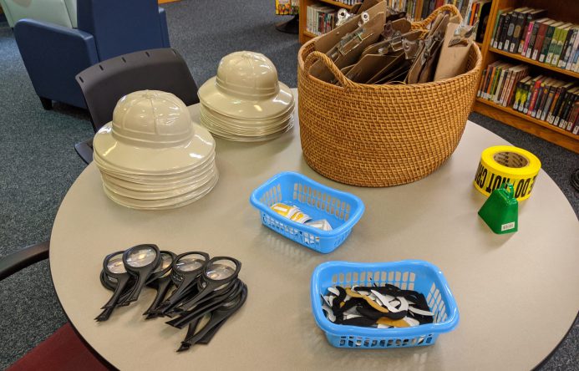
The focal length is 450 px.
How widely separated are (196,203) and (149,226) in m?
0.13

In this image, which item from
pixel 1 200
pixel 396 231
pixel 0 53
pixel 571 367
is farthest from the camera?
pixel 0 53

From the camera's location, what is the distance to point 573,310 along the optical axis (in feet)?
2.80

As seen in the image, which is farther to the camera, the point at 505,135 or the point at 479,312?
the point at 505,135

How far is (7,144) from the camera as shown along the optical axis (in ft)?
9.09

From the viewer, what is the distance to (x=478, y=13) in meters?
2.88

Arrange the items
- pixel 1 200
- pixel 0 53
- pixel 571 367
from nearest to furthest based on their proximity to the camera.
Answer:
pixel 571 367, pixel 1 200, pixel 0 53

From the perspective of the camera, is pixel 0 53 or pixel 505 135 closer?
pixel 505 135

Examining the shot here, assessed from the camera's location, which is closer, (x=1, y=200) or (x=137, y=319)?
(x=137, y=319)

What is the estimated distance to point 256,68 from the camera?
4.12 ft

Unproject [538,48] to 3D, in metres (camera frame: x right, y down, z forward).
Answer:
(1.47, -0.81, 2.68)

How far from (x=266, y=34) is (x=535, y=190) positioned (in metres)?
3.71

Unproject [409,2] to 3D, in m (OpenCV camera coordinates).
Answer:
(0.88, -1.34, 3.31)

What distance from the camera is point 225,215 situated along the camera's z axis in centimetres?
108

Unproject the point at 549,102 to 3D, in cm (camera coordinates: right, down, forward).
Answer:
(157, -50, 274)

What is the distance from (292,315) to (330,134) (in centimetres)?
46

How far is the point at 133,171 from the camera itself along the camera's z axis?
1.03 m

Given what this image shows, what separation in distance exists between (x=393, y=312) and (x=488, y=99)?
8.75ft

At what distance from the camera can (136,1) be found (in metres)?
2.75

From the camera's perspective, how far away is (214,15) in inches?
195

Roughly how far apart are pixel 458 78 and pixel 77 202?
37.6 inches

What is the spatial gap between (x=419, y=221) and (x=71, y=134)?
2.51 metres

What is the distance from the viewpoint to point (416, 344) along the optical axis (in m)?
0.78
